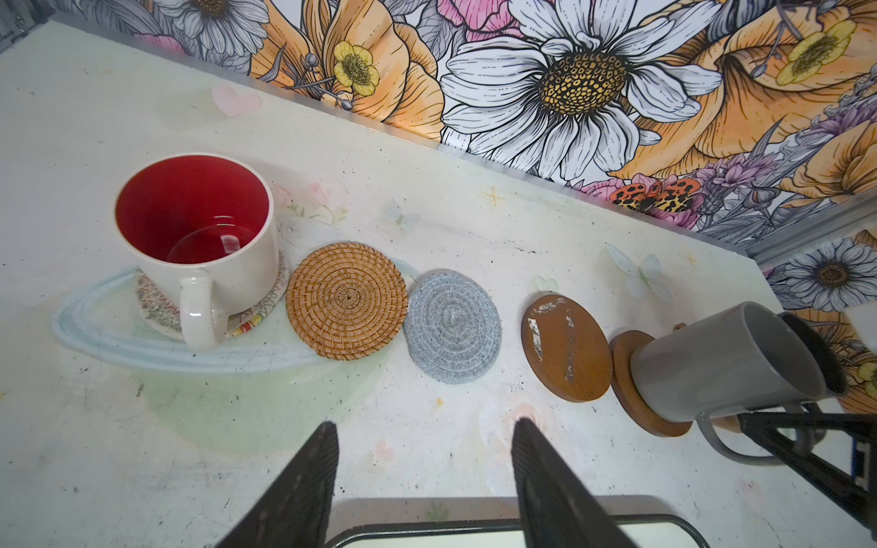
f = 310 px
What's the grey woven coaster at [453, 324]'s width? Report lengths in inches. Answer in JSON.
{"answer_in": 4}
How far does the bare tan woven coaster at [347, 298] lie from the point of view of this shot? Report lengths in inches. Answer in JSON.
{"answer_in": 11}
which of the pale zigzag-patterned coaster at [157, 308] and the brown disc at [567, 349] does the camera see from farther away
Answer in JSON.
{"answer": "brown disc"}
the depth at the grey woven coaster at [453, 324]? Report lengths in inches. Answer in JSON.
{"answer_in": 12}
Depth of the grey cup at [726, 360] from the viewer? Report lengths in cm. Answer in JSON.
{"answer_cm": 26}
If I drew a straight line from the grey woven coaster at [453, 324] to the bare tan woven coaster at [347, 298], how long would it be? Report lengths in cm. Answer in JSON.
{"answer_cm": 10}
